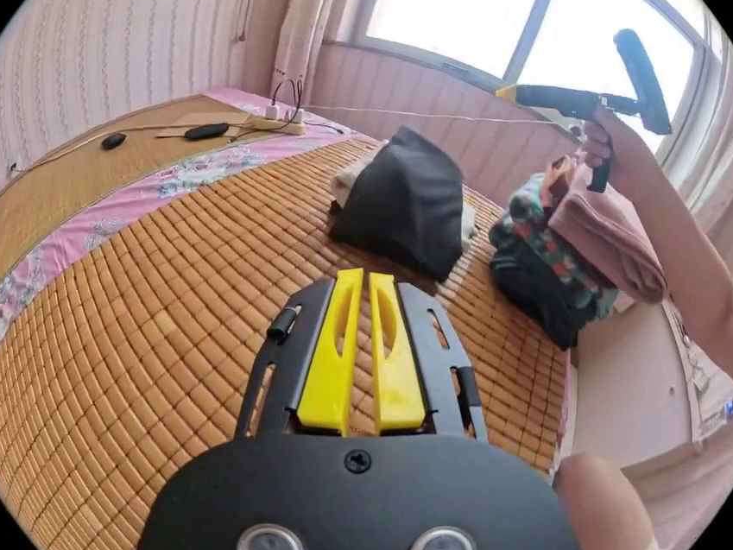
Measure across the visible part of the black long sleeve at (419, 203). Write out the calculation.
Actual span ~ 24.6 cm
Opposite edges: (345, 172), (462, 222)
Span in the image = sqrt((462 - 345)**2 + (222 - 172)**2) = 127 px
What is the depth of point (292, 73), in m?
1.188
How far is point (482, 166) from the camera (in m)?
1.243
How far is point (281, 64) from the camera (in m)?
1.161
